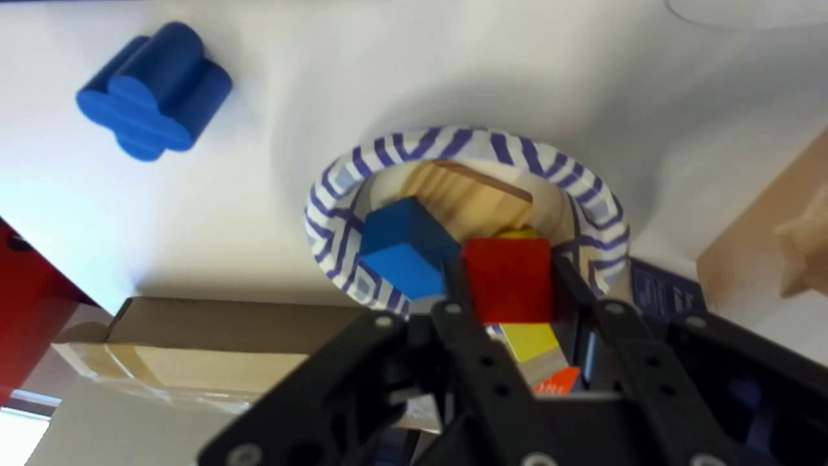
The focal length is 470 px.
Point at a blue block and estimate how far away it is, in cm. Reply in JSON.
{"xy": [406, 248], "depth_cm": 20.6}
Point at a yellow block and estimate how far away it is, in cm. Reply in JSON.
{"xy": [530, 337], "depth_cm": 22.2}
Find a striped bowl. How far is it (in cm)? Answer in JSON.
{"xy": [337, 208], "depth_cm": 20.8}
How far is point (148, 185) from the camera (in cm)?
26.5
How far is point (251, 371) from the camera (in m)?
0.295
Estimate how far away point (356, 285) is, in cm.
24.6
